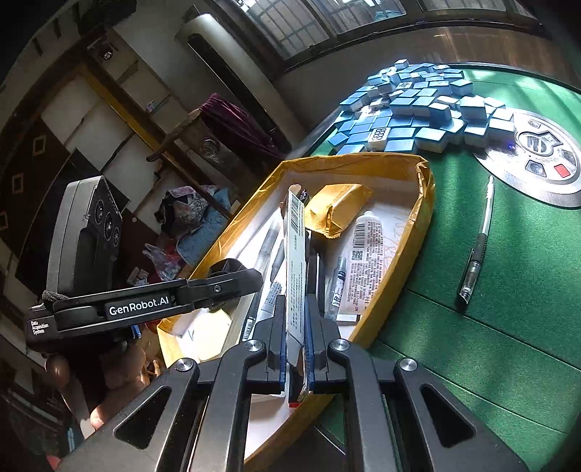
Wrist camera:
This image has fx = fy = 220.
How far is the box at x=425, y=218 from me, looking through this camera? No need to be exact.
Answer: roughly 16 cm
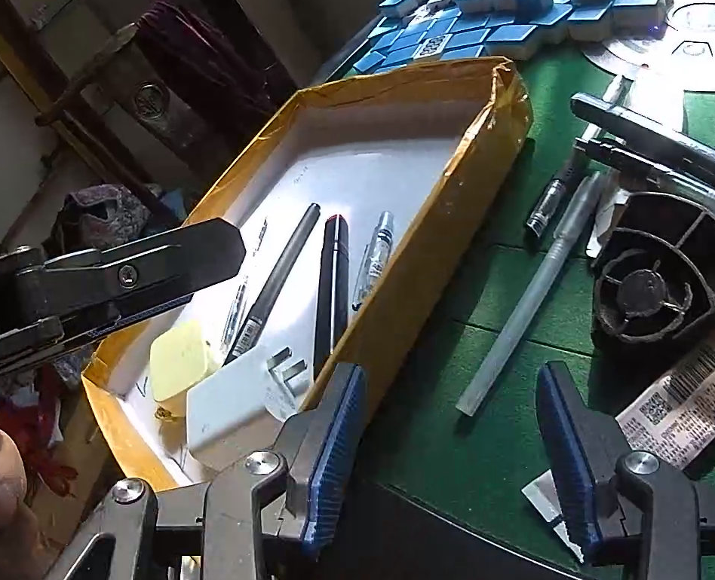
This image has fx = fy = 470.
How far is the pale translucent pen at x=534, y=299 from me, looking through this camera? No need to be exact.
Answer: roughly 20 cm
